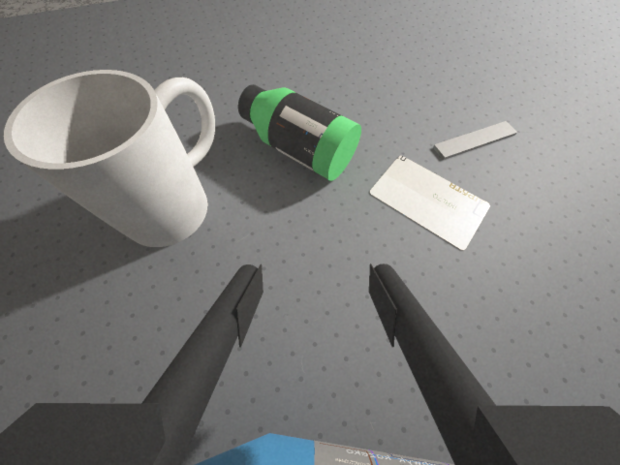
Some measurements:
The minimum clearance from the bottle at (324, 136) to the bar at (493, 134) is 8 cm.
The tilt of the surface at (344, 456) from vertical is 16 deg.
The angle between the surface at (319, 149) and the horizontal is 56 deg.
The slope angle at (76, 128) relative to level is 89 deg.
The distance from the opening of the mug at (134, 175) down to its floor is 9 cm.
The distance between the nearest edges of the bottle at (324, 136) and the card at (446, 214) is 3 cm.
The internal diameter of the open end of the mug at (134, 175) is 6 cm.
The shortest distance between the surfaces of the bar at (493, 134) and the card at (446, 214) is 2 cm.
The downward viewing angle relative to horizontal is 63 deg.
